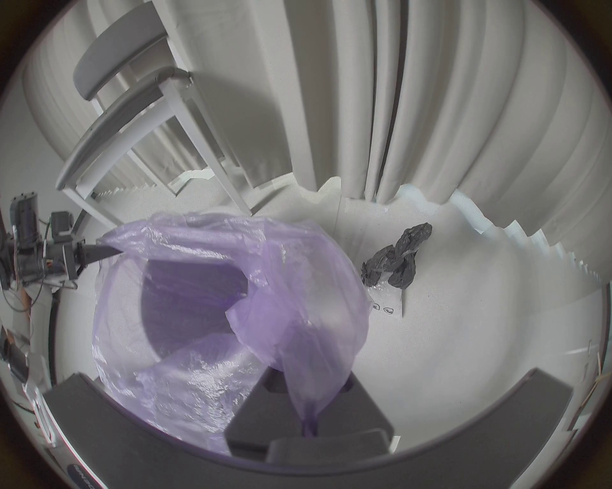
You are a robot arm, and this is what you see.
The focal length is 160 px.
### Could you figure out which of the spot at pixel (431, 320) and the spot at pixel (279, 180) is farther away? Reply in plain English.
Between the spot at pixel (431, 320) and the spot at pixel (279, 180), the object deeper in the scene is the spot at pixel (279, 180).

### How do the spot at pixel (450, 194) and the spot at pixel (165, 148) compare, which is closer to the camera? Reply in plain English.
Between the spot at pixel (450, 194) and the spot at pixel (165, 148), the one more in the foreground is the spot at pixel (450, 194).

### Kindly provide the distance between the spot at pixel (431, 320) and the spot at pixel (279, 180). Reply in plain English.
The real-world distance between the spot at pixel (431, 320) and the spot at pixel (279, 180) is approximately 0.627 meters.

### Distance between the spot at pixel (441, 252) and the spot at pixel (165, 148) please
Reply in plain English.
distance from the spot at pixel (441, 252) to the spot at pixel (165, 148) is roughly 1.151 meters

